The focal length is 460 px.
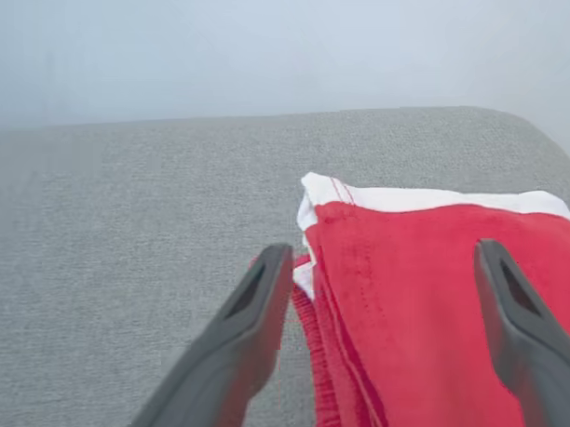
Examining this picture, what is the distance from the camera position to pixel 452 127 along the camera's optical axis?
0.394 meters

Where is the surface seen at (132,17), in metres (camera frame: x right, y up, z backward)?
(-0.151, 0.201, -0.530)

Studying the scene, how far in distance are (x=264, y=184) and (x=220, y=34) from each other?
28.0 centimetres

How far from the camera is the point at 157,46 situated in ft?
1.792

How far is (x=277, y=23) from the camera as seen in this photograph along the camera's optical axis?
527 mm

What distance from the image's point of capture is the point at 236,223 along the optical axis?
293mm

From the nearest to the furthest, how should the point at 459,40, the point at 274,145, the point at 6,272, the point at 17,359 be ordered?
the point at 17,359, the point at 6,272, the point at 274,145, the point at 459,40

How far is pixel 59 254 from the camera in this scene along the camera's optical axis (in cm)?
28.1

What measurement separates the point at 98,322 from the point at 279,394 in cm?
9.8

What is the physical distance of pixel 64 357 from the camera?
0.232m

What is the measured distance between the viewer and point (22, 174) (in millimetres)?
345

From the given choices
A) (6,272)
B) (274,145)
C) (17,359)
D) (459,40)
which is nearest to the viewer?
(17,359)

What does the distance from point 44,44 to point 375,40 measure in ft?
1.141

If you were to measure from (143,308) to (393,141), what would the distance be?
0.743ft

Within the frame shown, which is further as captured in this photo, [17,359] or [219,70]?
[219,70]

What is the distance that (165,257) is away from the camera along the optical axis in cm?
27.5

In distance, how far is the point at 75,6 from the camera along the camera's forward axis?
523mm

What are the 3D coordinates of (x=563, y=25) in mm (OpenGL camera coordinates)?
(336, 235, -510)

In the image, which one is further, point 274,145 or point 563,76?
point 563,76

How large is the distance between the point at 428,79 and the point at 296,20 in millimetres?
172

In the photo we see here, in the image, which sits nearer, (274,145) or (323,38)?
(274,145)

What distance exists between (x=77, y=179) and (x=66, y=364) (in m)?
0.144

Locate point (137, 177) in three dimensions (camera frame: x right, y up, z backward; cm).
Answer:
(-9.4, 2.3, -33.5)
